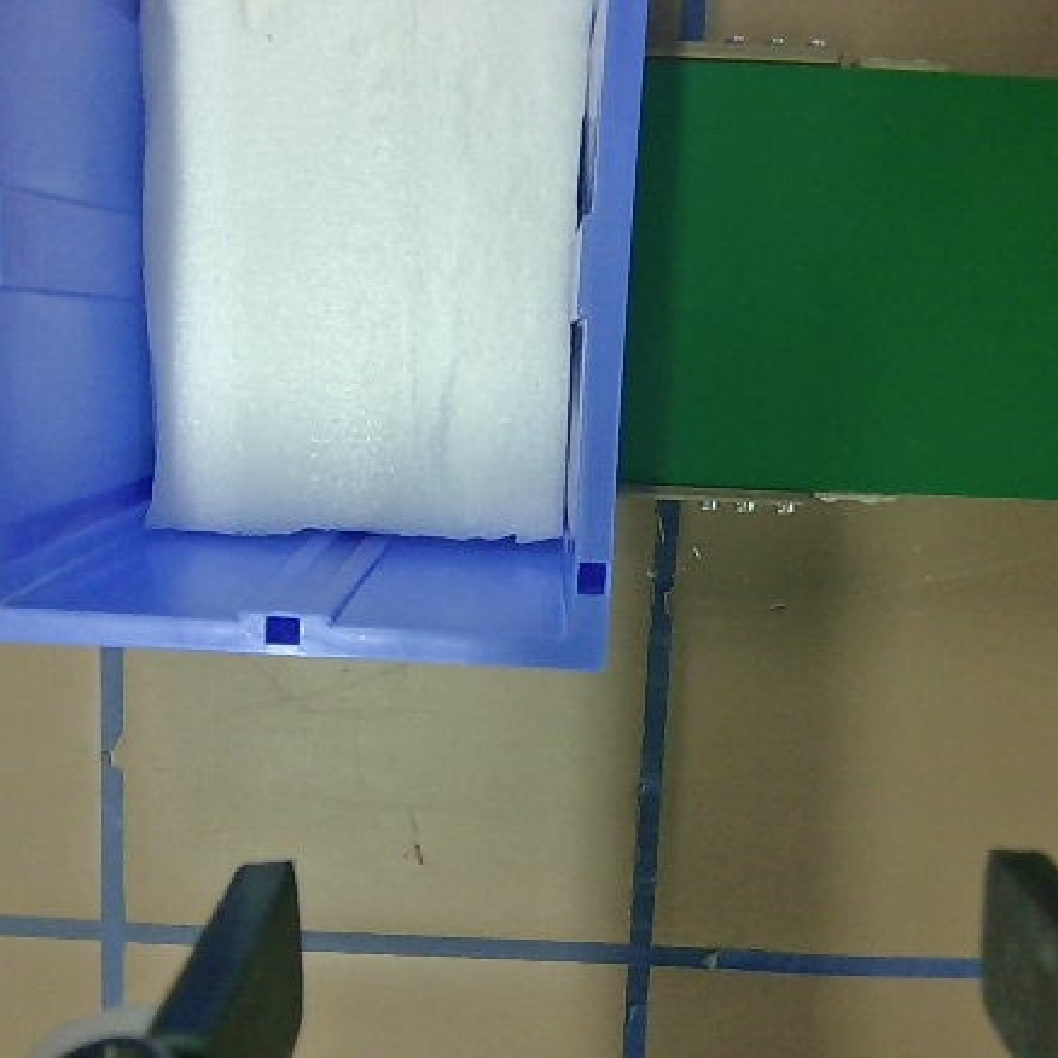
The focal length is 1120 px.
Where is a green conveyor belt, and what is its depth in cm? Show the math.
Pixel: (916, 283)
Endpoints: (965, 493), (986, 78)
Size in pixels = sqrt((986 - 965)^2 + (493 - 78)^2) = 416 px
Actual size: about 14.6 cm
Depth = focal length * actual size / size in pixels = 1120 * 14.6 / 416 = 39.3 cm
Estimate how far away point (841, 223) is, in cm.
39.5
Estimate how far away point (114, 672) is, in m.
0.493
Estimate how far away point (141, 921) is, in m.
0.510
